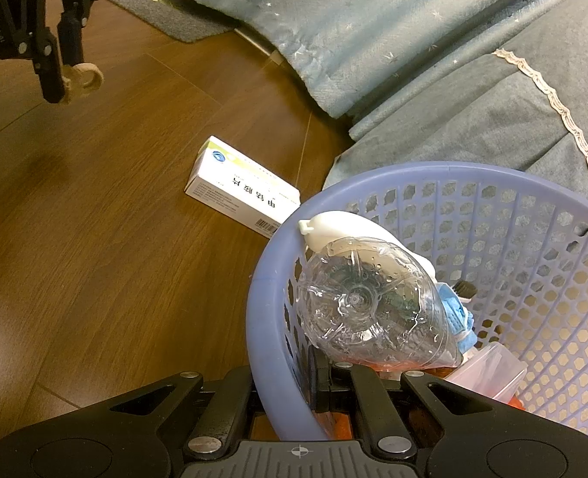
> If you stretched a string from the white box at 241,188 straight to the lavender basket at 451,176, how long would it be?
18.2 centimetres
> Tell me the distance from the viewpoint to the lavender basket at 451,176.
18.6 centimetres
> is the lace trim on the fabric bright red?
No, the lace trim is cream-colored.
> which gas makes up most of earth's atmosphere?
Nitrogen
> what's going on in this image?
A gripper is over a perforated plastic basket holding a clear plastic item and other odds and ends, with a small carton on the wood-look floor and grey-blue fabric behind.
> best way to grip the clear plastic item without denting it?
Gently, with light grip force
